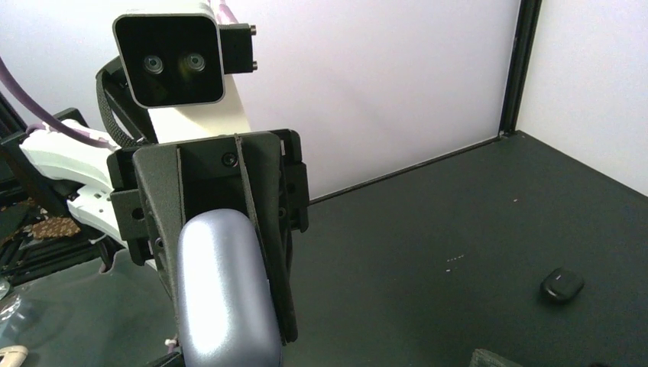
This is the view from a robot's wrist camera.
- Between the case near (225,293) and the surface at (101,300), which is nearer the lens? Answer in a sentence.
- For the surface at (101,300) versus the case near (225,293), closer to the camera is the case near (225,293).
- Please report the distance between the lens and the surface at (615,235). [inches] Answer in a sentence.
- From where the picture was taken, the surface at (615,235) is about 21.5 inches away.
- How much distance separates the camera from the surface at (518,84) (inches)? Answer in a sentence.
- The surface at (518,84) is at a depth of 31.3 inches.
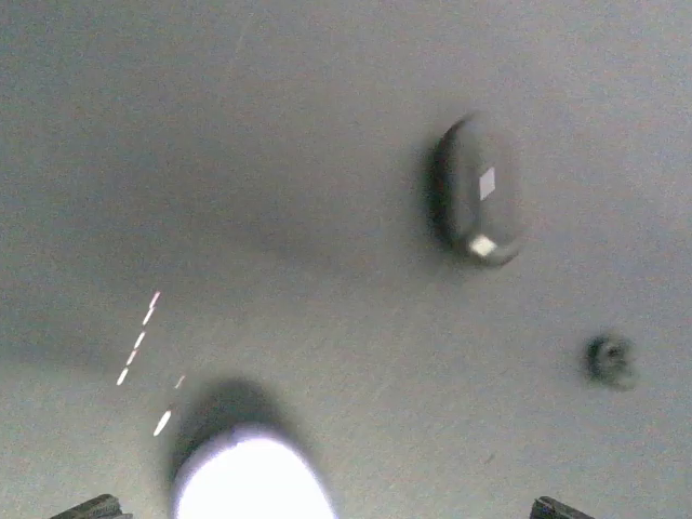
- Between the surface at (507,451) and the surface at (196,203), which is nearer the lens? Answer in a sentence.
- For the surface at (196,203) versus the surface at (507,451), closer to the camera is the surface at (196,203).
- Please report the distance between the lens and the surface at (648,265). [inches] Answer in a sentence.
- From where the picture was taken, the surface at (648,265) is about 10.4 inches away.
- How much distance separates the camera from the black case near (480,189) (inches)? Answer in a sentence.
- The black case near (480,189) is at a depth of 7.6 inches.
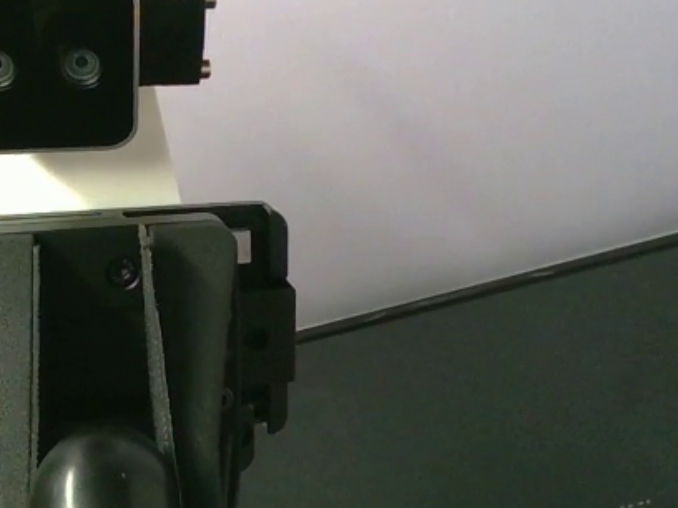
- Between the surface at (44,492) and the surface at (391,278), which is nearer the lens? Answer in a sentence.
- For the surface at (391,278) versus the surface at (44,492), closer to the camera is the surface at (44,492).
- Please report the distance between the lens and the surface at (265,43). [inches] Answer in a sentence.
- From where the picture was taken, the surface at (265,43) is about 24.3 inches away.
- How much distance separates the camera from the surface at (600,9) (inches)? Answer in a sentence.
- The surface at (600,9) is at a depth of 28.4 inches.
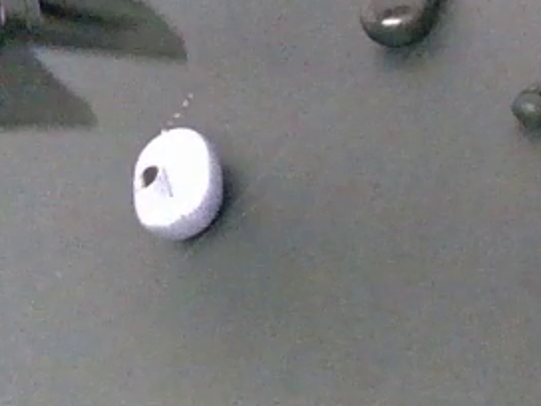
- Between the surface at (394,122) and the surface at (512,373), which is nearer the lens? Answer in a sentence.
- For the surface at (512,373) versus the surface at (394,122), closer to the camera is the surface at (512,373).
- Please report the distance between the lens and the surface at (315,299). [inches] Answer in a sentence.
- From where the picture was taken, the surface at (315,299) is about 15.7 inches away.
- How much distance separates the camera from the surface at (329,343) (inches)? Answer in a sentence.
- The surface at (329,343) is at a depth of 15.0 inches.
